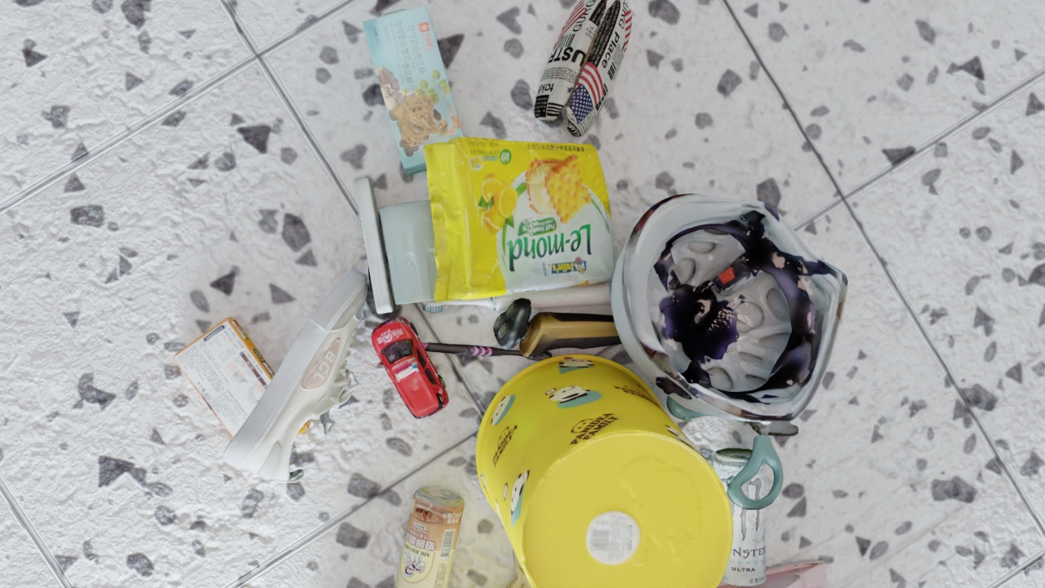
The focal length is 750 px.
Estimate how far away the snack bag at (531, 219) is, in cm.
79.4
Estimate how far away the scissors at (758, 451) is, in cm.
83.0
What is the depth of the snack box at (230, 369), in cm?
84.4
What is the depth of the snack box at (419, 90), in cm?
84.2
